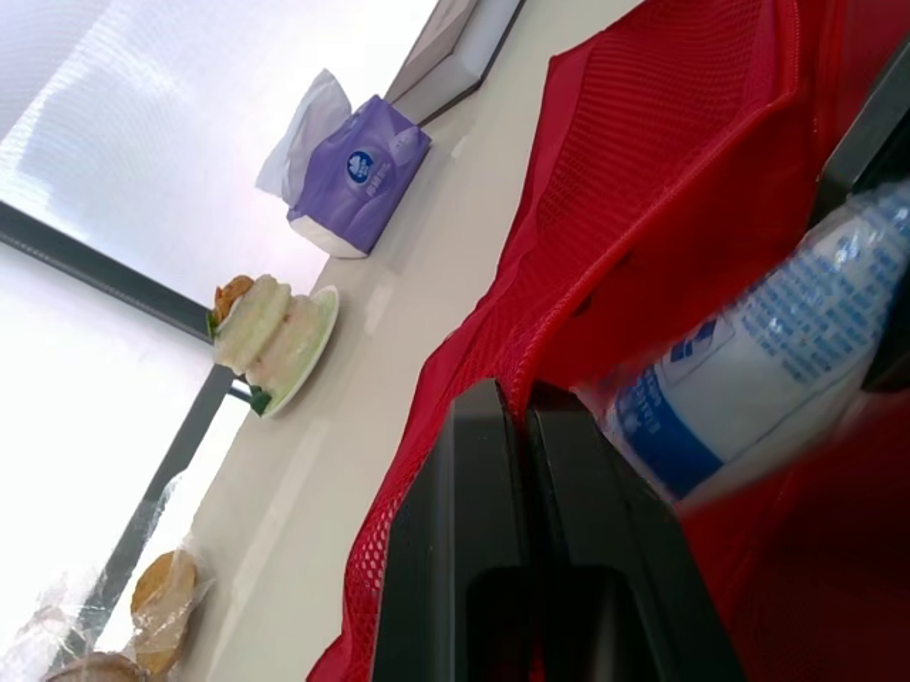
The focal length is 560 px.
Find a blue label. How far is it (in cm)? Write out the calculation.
Location: (659, 436)
Opposite edges: (628, 388), (698, 483)
Apparent span = √((698 − 628)² + (483 − 388)²) = 118 px
True span ≈ 2.0 cm
Depth = focal length × true span ÷ apparent span = 560 × 2.0 ÷ 118 = 9.5 cm
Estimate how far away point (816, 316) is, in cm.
8.3
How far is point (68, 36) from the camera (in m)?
0.647
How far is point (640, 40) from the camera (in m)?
0.227
